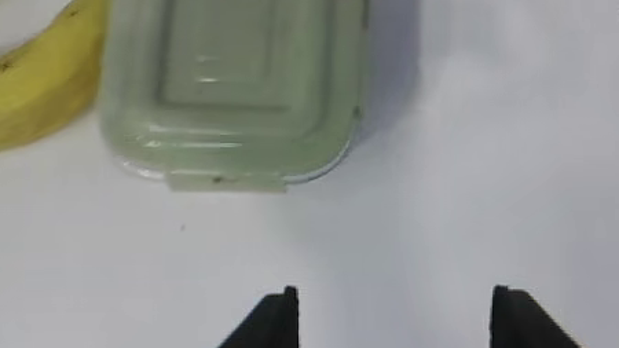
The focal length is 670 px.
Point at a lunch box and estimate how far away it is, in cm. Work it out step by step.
Pixel: (237, 35)
Endpoints: (106, 40), (365, 40)
Size in the image = 365 - 106 = 259 px
Real size ≈ 10.1 cm
Depth = focal length × real size / size in the image = 670 × 10.1 / 259 = 26.1 cm
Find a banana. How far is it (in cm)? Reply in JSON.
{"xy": [32, 76], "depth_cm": 29.1}
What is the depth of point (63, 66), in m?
0.293
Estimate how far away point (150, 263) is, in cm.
31.5
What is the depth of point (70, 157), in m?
0.325
